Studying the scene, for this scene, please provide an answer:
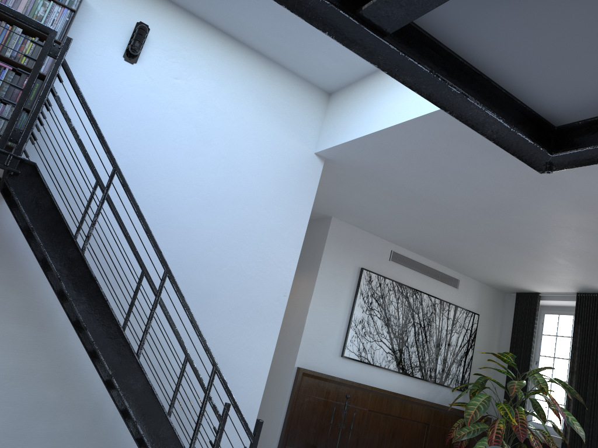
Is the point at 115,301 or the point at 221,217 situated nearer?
the point at 115,301

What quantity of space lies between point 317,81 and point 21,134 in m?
3.03

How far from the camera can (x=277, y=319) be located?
4.86 metres

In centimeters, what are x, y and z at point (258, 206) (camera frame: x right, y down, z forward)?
(-38, 3, 489)

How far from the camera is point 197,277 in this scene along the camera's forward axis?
14.7 feet

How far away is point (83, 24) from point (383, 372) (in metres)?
5.90

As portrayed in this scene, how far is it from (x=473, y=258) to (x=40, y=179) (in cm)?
607

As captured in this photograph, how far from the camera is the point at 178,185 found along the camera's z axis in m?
4.50

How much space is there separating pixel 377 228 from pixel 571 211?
9.14 feet

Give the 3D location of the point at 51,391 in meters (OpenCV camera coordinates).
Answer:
(-1.82, 1.39, 3.81)

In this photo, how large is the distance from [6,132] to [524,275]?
6.99 metres

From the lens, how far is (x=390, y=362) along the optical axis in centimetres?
753

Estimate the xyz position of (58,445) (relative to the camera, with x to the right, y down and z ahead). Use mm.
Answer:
(-1764, 1779, 3790)

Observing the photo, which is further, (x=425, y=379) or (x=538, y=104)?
(x=425, y=379)

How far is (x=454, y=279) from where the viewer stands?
8607mm

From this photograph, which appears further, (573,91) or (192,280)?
(192,280)

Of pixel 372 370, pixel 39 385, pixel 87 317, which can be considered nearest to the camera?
pixel 87 317

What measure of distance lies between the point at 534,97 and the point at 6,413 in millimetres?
3979

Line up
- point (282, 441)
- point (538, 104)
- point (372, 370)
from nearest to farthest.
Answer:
point (538, 104) < point (282, 441) < point (372, 370)

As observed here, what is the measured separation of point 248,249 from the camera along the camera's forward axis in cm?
478

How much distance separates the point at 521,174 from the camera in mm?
4538

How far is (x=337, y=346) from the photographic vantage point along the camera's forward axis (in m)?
7.12

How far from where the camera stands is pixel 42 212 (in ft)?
10.3
